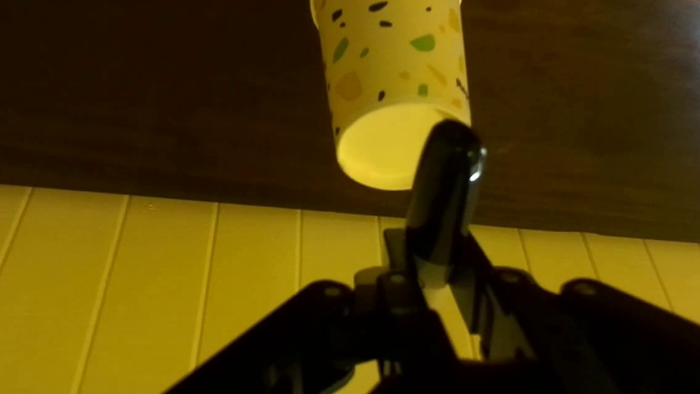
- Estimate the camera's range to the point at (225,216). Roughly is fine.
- 45cm.
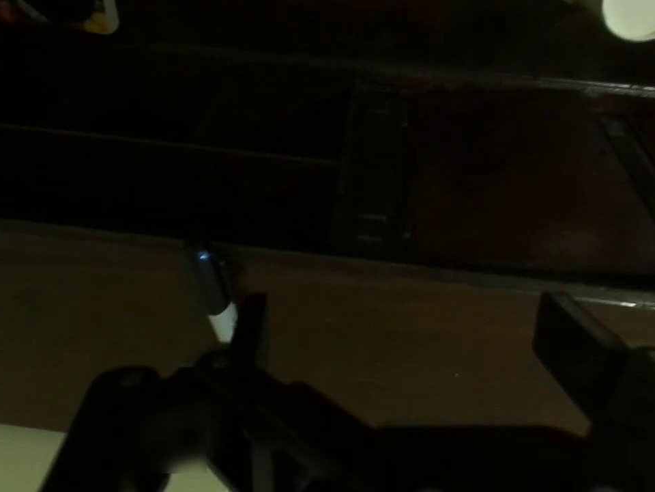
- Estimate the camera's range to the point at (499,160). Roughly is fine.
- 37cm.
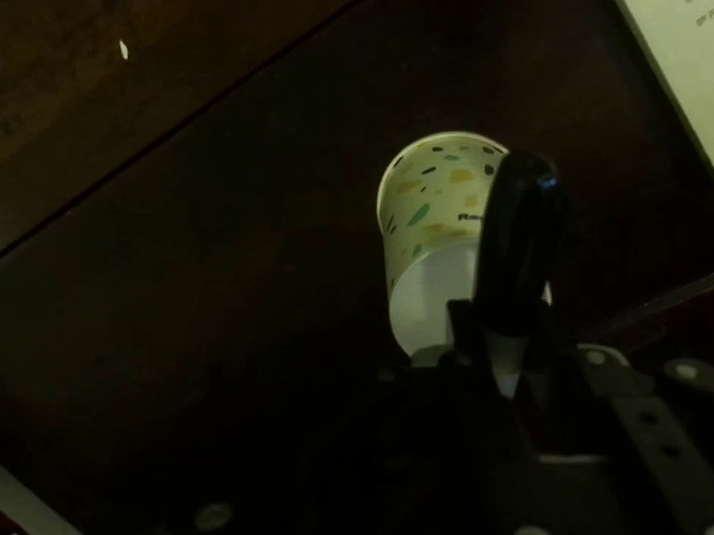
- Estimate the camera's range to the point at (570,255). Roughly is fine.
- 30cm.
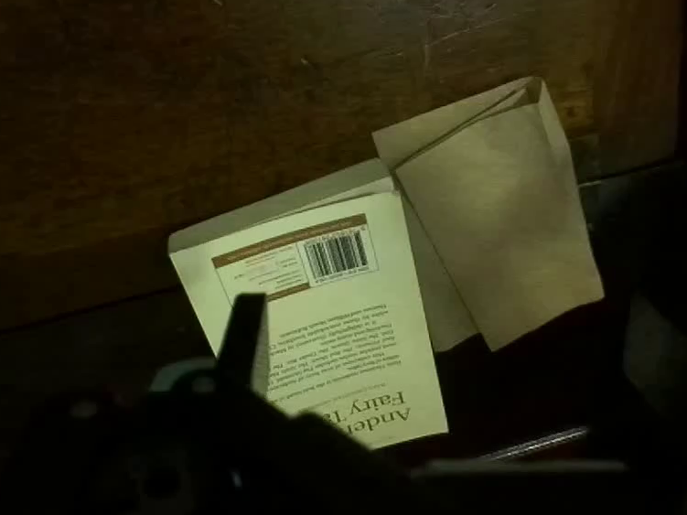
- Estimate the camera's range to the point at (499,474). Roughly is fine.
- 10cm.
